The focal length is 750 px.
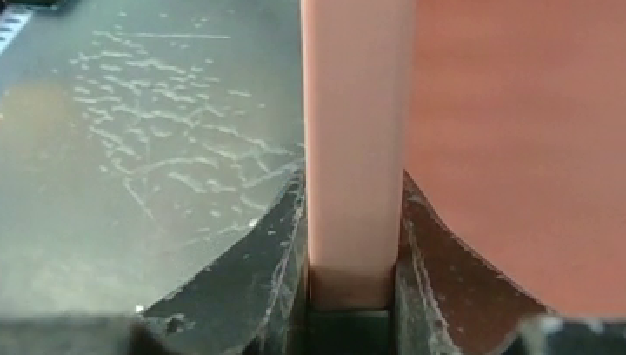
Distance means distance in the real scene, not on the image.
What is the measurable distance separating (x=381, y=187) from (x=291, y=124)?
407 mm

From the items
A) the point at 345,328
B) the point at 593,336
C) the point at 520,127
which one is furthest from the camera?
the point at 520,127

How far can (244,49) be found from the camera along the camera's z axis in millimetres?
563

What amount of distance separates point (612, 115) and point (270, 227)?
0.107m

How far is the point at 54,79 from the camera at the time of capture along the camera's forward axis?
616 mm

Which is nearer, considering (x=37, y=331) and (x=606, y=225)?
(x=37, y=331)

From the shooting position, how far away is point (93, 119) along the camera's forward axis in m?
0.571

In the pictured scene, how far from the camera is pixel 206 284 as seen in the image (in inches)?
3.58

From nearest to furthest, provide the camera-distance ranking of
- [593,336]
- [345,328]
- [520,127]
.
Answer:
[593,336], [345,328], [520,127]

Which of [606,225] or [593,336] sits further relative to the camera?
[606,225]

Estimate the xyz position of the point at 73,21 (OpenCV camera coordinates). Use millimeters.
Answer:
(-207, -137, 658)

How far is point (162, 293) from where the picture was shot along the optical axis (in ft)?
1.497

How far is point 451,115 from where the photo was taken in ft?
0.563

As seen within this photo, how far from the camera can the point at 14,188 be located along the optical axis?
555 millimetres

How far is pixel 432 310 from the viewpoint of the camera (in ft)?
0.264

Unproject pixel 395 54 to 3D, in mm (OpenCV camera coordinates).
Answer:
(10, -14, 84)

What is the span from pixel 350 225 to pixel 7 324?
2.67 inches

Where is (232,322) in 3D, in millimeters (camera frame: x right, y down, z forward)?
(-8, 14, 77)

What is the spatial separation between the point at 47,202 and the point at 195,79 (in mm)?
134

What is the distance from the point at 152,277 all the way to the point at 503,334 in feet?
1.343

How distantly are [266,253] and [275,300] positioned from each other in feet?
0.050

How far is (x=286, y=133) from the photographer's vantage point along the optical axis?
49.8cm
